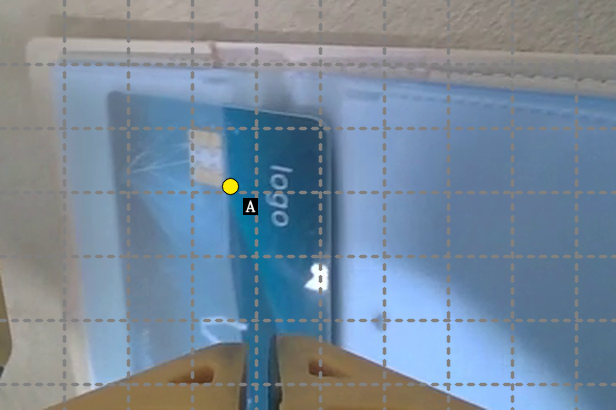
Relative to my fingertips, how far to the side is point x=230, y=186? Left: 0.007m
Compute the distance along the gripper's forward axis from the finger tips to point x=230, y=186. ~0.044m
